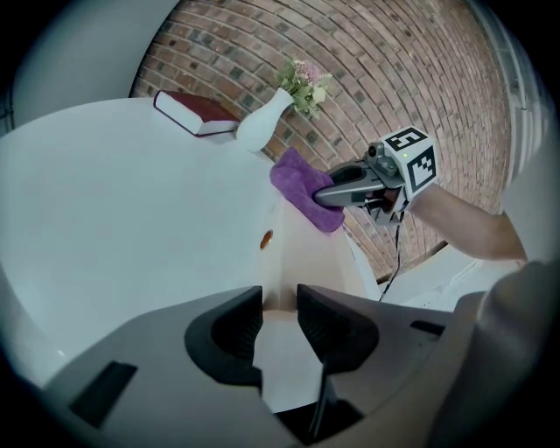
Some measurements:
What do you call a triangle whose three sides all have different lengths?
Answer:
A scalene triangle
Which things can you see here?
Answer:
A book, a vase with flowers, a purple cloth, a white table, two grippers, and an arm
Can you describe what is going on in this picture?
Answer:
A wide-angle view from a gripper looks over a white table beside a brick surface. Another gripper, with black-and-white square markers on it, holds a purple cloth near the table's edge. A book and a white vase of flowers are also there, and there is a small brownish mark on the table.
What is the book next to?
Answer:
The book is next to the white vase.
Need depth of the point @ <310, 257> from the camera. Use a full sentence.
Answer:
The camera is separated from the point @ <310, 257> by 0.146 m.
